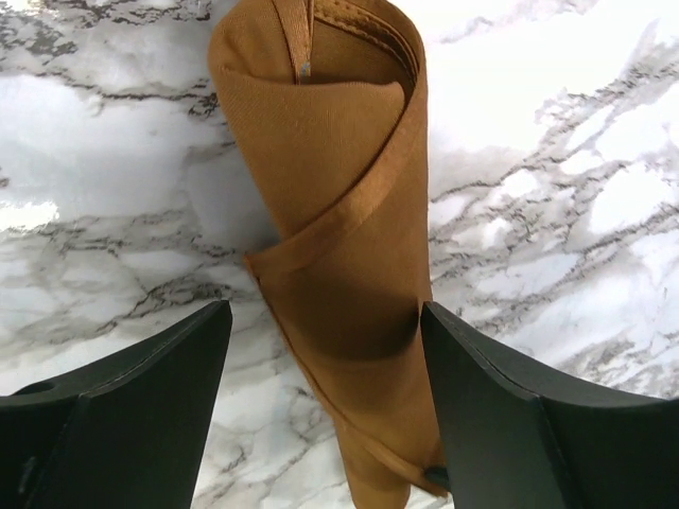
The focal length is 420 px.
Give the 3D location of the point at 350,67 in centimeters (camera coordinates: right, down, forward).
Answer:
(0.3, -5.9, 12.7)

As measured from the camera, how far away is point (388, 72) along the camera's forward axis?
0.417 feet

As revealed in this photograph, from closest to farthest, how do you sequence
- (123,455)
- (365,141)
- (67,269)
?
(123,455) < (365,141) < (67,269)

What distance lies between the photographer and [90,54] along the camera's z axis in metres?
0.110

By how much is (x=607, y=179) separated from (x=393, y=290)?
0.161m

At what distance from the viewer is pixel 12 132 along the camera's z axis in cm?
11.1

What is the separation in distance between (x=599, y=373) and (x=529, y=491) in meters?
0.319

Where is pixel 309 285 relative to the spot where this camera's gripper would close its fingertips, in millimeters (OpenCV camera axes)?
(-4, -11, -19)

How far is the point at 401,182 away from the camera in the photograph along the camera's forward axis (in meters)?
0.119

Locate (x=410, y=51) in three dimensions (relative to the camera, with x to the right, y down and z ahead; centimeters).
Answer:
(2.0, -6.1, 12.1)

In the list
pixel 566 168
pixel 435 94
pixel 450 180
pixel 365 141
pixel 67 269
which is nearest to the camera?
pixel 365 141

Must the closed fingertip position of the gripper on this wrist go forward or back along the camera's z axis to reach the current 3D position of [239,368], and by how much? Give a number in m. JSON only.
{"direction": "forward", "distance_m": 0.031}

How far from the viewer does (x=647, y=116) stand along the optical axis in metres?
0.211

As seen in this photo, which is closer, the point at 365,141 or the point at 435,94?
the point at 365,141

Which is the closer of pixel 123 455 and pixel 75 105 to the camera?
pixel 123 455

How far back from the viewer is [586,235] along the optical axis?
23.7cm

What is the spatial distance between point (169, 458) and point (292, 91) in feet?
0.304

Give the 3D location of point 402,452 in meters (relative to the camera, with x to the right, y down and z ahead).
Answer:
(0.028, 0.089, 0.190)

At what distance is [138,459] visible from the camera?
0.084m

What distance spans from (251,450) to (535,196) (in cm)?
18.9

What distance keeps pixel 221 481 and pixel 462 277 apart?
0.160 metres

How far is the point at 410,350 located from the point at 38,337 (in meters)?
0.129

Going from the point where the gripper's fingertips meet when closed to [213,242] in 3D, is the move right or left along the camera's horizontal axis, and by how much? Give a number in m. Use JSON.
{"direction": "left", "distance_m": 0.040}

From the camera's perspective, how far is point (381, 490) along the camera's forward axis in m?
0.215

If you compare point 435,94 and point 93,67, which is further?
point 435,94

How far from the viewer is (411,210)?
12.8cm

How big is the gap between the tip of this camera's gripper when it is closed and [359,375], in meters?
0.028
